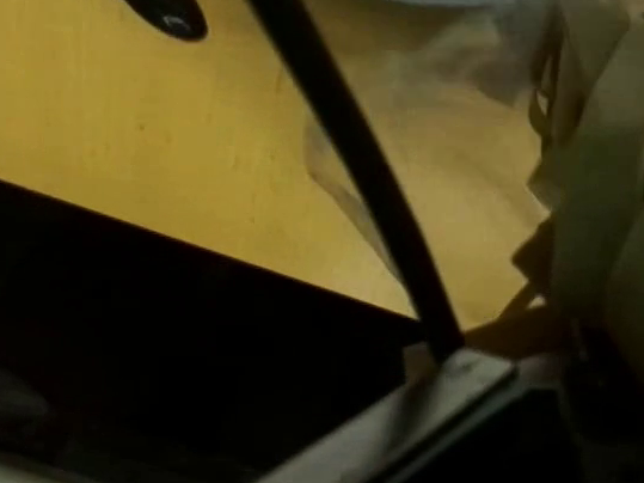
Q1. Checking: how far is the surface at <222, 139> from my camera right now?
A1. approx. 54.2 cm

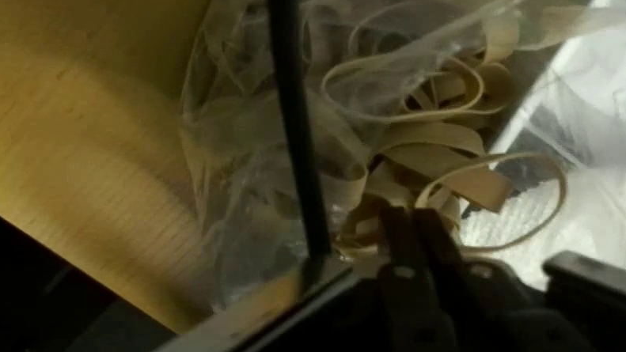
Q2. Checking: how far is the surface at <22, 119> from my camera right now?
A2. approx. 43.2 cm

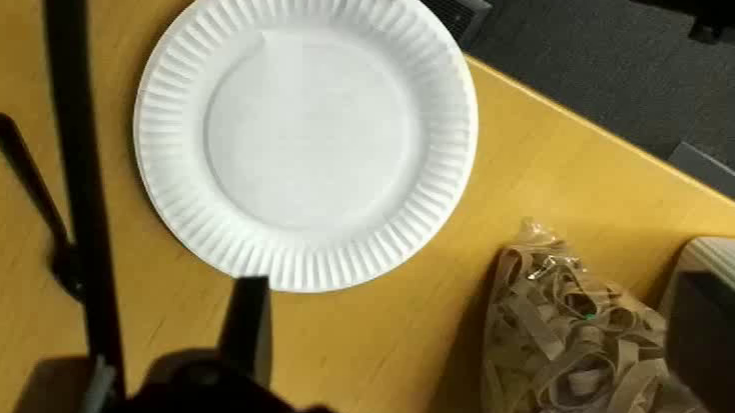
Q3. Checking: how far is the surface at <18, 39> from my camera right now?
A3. approx. 46.5 cm

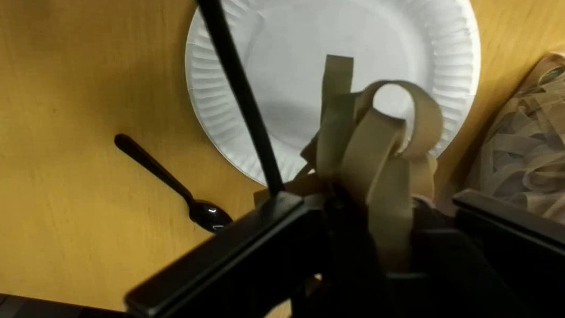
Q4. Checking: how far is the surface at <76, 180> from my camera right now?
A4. approx. 42.2 cm

